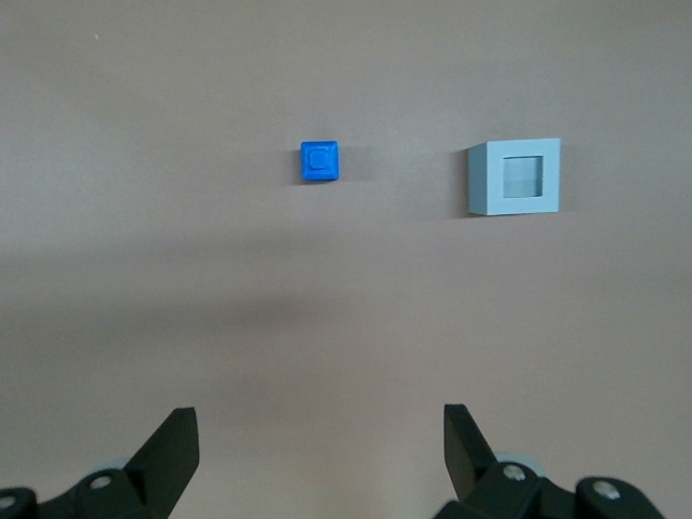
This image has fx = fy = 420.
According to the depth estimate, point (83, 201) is 587mm from the camera.
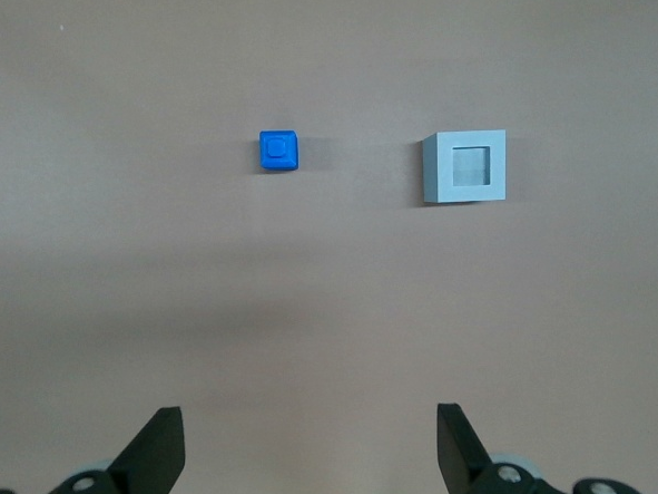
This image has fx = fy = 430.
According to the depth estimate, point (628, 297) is 659mm from the camera.
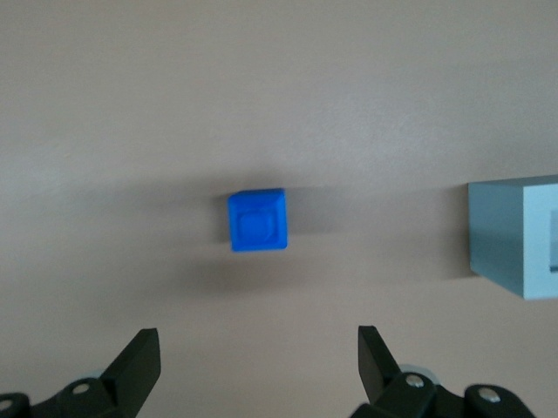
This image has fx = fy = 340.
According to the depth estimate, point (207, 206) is 340mm from the camera.
